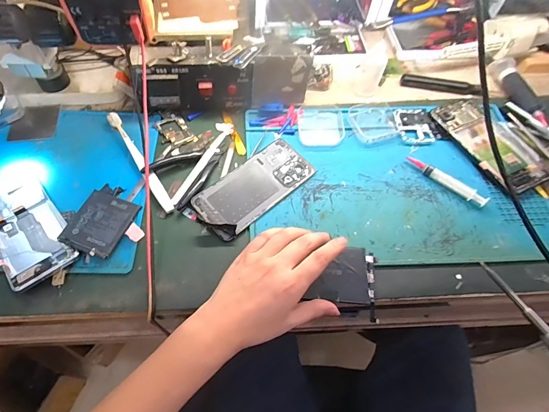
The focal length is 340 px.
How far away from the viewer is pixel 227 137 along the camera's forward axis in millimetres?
480

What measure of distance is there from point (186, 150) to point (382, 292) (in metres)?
0.305

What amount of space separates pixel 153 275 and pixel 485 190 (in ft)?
1.380

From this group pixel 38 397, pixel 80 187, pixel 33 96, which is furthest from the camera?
pixel 38 397

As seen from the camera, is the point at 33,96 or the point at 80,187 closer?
the point at 80,187

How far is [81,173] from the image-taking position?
1.399 ft

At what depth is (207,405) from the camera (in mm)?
539

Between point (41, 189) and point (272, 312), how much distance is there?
333 mm

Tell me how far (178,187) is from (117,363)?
2.626 feet

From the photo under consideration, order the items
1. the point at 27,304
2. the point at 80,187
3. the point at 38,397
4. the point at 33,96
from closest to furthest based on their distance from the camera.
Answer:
1. the point at 27,304
2. the point at 80,187
3. the point at 33,96
4. the point at 38,397

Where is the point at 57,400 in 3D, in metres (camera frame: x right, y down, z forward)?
(-0.559, 0.501, 0.822)

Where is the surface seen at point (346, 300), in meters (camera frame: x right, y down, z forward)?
(0.076, 0.101, 0.374)

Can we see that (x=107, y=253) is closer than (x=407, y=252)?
Yes

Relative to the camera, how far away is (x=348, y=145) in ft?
1.606

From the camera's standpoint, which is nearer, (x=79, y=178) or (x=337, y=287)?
(x=337, y=287)

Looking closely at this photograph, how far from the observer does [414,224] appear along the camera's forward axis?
43.2 centimetres

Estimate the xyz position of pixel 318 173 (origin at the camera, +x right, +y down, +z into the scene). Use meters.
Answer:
(0.058, -0.044, 0.461)

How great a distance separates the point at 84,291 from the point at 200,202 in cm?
16.4

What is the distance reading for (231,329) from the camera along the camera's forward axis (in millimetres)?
308

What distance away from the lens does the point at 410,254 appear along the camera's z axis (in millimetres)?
409

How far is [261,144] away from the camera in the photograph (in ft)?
1.571

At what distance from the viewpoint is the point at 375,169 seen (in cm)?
47.0

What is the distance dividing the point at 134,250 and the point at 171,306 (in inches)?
3.12
